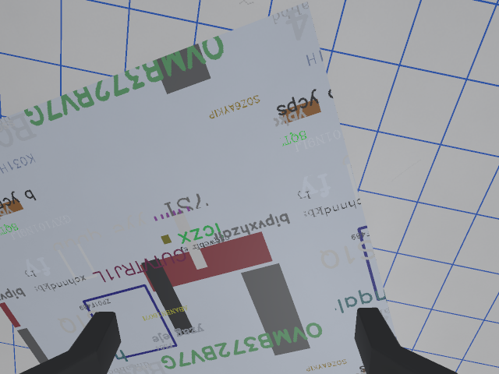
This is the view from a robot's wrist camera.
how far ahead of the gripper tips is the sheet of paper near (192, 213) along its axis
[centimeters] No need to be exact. Close to 4 centimetres.
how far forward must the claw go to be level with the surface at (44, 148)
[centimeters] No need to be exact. Approx. 5 centimetres.
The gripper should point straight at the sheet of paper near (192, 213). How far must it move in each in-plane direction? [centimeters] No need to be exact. 2 centimetres to the left and 3 centimetres up to line up with the sheet of paper near (192, 213).
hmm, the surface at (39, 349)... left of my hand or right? Should be left.
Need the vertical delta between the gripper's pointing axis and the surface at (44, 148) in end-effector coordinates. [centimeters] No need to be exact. Nudge it 6 centimetres up.
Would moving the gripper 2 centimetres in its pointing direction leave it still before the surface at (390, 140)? yes
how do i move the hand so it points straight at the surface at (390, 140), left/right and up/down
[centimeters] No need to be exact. Adjust 7 centimetres to the right and 7 centimetres up.
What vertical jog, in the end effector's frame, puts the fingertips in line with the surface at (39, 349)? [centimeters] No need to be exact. Jog 6 centimetres down.
